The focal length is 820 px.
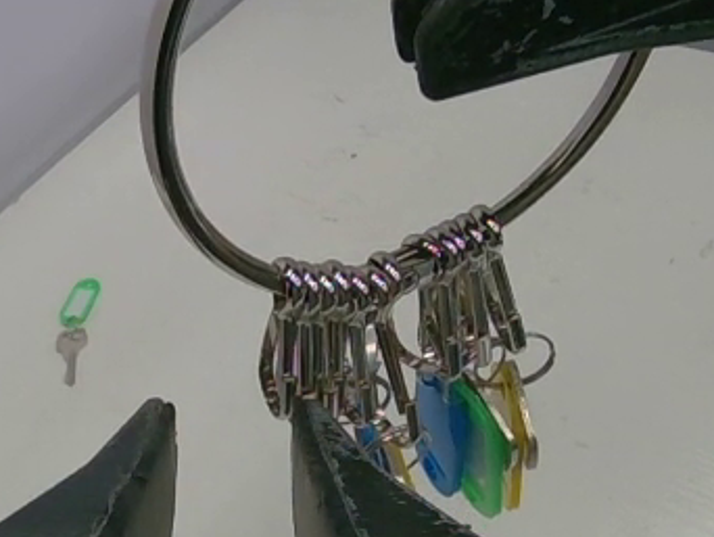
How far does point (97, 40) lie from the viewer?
78.7 cm

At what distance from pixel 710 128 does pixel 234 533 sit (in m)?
0.456

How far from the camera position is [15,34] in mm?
710

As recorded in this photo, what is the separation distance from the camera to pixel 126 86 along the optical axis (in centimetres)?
82.5

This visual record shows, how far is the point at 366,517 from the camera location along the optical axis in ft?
0.294

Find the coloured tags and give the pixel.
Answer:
(466, 433)

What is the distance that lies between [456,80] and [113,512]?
0.078 m

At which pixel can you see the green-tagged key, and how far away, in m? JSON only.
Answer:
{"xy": [78, 308], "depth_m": 0.624}

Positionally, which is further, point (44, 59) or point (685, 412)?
point (44, 59)

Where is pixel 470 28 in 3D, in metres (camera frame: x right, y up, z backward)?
(0.015, 0.034, -0.120)

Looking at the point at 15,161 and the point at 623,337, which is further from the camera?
the point at 15,161

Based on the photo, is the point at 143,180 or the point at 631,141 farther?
the point at 143,180

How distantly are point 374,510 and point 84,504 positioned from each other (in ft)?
0.108

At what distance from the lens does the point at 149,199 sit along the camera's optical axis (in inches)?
27.52

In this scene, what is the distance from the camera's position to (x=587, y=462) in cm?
48.5

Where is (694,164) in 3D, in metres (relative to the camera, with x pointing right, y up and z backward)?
(0.239, 0.074, -0.630)

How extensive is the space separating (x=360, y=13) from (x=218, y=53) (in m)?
0.147

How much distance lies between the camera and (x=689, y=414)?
49.8 cm

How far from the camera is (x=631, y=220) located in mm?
603
